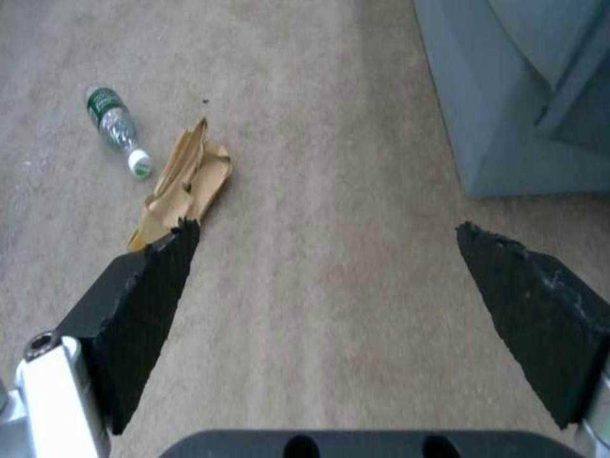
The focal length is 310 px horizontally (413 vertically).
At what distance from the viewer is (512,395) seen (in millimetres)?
339

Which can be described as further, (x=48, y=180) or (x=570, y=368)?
(x=48, y=180)

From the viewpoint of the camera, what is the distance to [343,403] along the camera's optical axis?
0.353 m

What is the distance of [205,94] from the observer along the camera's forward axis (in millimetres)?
606

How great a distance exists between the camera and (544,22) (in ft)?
0.807

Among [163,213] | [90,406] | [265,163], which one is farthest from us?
[265,163]

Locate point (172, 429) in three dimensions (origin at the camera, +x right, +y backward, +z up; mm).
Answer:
(-156, -360, -175)

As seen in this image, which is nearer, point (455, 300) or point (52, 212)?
point (455, 300)

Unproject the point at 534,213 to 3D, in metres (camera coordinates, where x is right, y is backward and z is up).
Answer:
(0.316, -0.425, 0.018)

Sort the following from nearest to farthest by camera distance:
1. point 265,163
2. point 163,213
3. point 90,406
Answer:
1. point 90,406
2. point 163,213
3. point 265,163

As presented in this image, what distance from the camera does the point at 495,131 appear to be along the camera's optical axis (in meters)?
0.352

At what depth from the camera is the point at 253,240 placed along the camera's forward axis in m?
0.455

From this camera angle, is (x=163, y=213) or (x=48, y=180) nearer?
(x=163, y=213)

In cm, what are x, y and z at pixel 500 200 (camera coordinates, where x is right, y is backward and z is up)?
(27.7, -43.9, 3.2)

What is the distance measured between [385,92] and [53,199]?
1.962 ft

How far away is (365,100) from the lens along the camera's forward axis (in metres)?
0.553

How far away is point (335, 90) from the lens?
57.2 cm

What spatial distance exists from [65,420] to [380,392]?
0.346 metres

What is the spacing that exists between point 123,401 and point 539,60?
34.5 centimetres

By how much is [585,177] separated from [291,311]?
15.72 inches

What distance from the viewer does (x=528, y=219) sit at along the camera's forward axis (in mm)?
422

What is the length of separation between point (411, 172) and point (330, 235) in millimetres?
149

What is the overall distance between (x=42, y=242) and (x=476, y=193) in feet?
2.190
